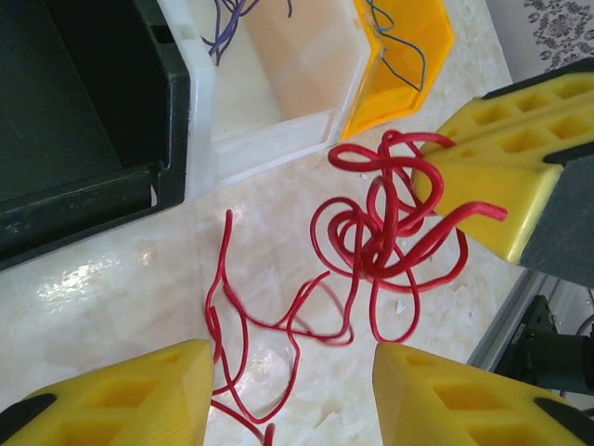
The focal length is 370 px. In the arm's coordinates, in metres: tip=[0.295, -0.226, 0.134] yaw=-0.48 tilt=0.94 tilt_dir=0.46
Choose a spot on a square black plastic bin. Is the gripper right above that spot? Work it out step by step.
Square black plastic bin: pixel (96, 78)
Where the gripper would land: (145, 339)
Gap right in the image: about -0.043 m
Gap up in the image: about 0.119 m
Image right, in the arm's axes = (cos(yaw), sin(yaw)) = (cos(-0.48), sin(-0.48)) = (0.887, -0.462)
Image up, in the arm's axes = (-sin(yaw), cos(yaw)) = (0.462, 0.887)
Move = gap right * image right + gap up * image up = -0.043 * (0.887, -0.462) + 0.119 * (0.462, 0.887) = (0.017, 0.125) m
Target = tip + move = (0.295, -0.226) + (0.017, 0.125) = (0.312, -0.101) m
Length of the move = sqrt(0.017^2 + 0.125^2) = 0.126 m
Lined up (within 0.02 m)? 0.126 >= 0.02, so no
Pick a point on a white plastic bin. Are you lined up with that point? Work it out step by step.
White plastic bin: pixel (275, 104)
Where the gripper would land: (145, 339)
Gap right in the image: about 0.071 m
Gap up in the image: about 0.158 m
Image right, in the arm's axes = (cos(yaw), sin(yaw)) = (cos(-0.48), sin(-0.48)) = (0.887, -0.462)
Image up, in the arm's axes = (-sin(yaw), cos(yaw)) = (0.462, 0.887)
Move = gap right * image right + gap up * image up = 0.071 * (0.887, -0.462) + 0.158 * (0.462, 0.887) = (0.136, 0.107) m
Target = tip + move = (0.295, -0.226) + (0.136, 0.107) = (0.431, -0.119) m
Length of the move = sqrt(0.136^2 + 0.107^2) = 0.173 m
Lined up (within 0.02 m)? 0.173 >= 0.02, so no
